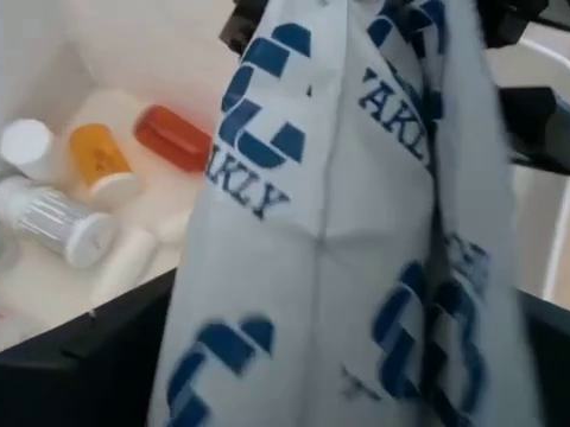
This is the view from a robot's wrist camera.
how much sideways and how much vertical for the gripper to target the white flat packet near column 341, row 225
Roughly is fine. 0 cm to the right, 3 cm up.
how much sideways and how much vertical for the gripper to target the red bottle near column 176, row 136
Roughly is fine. 10 cm to the left, 0 cm up.
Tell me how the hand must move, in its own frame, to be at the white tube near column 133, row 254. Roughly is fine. 13 cm to the left, 9 cm down, 21 cm forward.
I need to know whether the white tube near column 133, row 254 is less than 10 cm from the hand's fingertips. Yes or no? No.
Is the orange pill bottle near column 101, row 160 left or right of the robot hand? Left.
